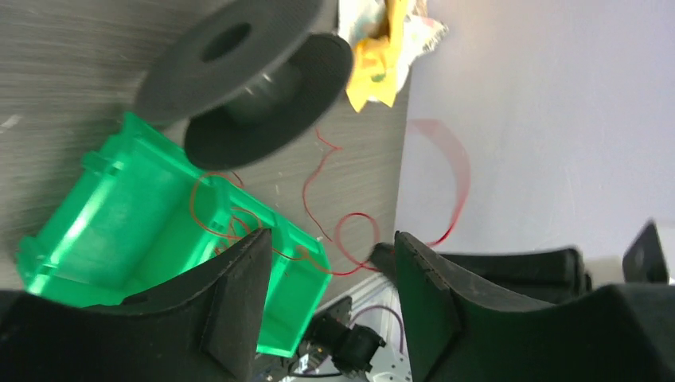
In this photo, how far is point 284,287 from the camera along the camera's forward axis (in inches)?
22.53

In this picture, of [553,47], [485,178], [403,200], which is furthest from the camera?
[403,200]

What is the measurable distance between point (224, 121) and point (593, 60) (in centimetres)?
62.5

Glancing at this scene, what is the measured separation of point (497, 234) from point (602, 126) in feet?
0.910

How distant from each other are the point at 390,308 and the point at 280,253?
1.922 feet

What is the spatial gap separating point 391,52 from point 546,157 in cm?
36.5

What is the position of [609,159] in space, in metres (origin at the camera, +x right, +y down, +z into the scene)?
(0.476, -0.059, 0.595)

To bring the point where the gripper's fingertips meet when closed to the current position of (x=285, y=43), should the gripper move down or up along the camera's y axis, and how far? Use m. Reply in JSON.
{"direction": "up", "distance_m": 0.127}

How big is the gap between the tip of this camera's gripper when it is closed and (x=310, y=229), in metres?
0.471

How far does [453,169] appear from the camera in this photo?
0.772m

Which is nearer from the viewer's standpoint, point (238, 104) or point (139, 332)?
point (139, 332)

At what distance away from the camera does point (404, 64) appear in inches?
27.58

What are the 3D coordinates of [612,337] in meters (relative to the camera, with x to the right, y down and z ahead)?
(0.029, 0.015, 0.036)

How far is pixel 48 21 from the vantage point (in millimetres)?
288

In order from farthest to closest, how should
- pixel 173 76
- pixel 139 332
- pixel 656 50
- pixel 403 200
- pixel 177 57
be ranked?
pixel 403 200 → pixel 656 50 → pixel 177 57 → pixel 173 76 → pixel 139 332

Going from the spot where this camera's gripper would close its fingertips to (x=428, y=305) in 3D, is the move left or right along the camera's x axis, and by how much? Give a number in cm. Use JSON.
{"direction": "right", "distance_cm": 2.7}

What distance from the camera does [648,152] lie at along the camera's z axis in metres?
0.562

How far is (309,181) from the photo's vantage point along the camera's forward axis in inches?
23.02

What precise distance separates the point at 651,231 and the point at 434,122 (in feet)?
2.071

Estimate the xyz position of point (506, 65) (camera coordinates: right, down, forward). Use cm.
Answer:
(33.3, -25.0, 67.0)

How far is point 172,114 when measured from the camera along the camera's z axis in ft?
0.851

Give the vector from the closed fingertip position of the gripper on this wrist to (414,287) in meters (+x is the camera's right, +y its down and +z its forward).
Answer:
(0.027, 0.012, -0.041)

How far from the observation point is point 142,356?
0.181ft

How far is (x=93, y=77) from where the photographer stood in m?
0.320

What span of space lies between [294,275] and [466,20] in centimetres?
61.1

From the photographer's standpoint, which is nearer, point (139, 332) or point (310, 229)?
point (139, 332)

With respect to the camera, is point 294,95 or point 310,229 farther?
point 310,229
